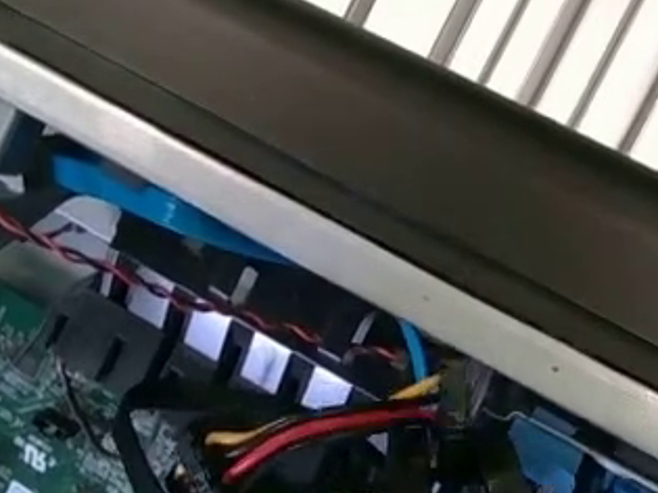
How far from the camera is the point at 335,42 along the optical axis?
168 mm

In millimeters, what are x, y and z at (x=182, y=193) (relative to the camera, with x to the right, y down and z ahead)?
(-30, -11, 175)

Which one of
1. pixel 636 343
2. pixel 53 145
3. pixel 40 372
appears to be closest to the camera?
pixel 636 343

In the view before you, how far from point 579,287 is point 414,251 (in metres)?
0.033

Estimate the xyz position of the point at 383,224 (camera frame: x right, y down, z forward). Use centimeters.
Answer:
(1.1, -0.4, 16.4)

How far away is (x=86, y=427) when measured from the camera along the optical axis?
338mm

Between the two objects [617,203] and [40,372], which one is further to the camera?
[40,372]

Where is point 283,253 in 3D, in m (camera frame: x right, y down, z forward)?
(-0.009, 0.001, 0.170)

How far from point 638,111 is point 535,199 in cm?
18.6

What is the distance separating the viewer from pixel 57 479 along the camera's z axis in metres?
0.356

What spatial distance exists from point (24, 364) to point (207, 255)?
153 millimetres

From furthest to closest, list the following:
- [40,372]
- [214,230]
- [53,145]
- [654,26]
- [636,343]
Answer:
[40,372]
[654,26]
[53,145]
[214,230]
[636,343]

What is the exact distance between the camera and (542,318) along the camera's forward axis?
15.6 centimetres

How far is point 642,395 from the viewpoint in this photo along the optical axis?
0.152m

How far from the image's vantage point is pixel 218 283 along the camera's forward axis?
23.8 cm

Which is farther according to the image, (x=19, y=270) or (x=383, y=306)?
(x=19, y=270)

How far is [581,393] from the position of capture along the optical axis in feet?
0.509

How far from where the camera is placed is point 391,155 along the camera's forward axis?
162 millimetres

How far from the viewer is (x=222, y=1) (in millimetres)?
173

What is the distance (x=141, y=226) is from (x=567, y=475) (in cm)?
14.7

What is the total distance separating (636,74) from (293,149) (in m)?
0.203

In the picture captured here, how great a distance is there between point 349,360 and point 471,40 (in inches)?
6.35

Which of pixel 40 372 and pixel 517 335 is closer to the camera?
pixel 517 335
